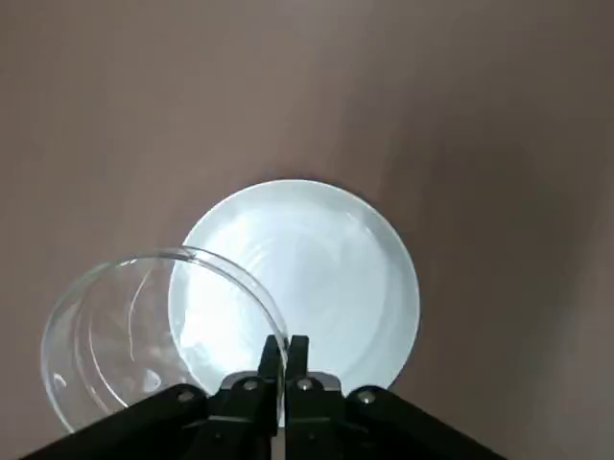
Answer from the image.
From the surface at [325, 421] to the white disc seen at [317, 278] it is 20.3 centimeters.
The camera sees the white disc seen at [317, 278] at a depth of 28.7 centimeters.
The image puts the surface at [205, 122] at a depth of 28.8 centimeters.
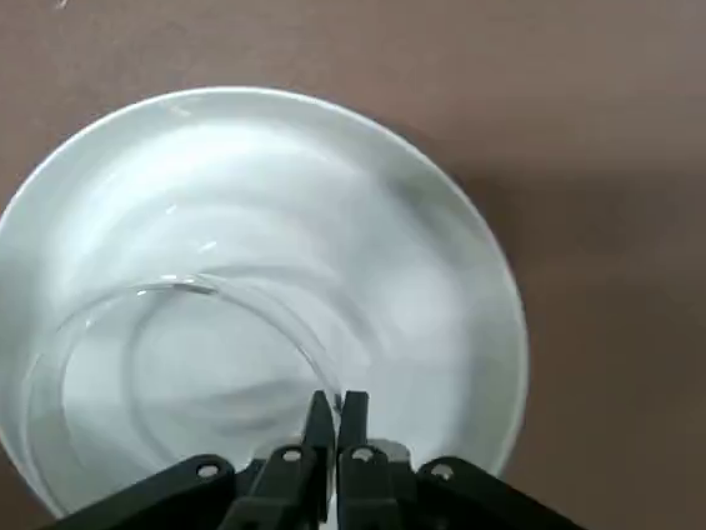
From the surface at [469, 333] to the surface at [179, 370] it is 10.8 centimeters.
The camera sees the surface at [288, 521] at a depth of 8.9 centimeters.
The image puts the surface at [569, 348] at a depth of 17.8 centimeters.
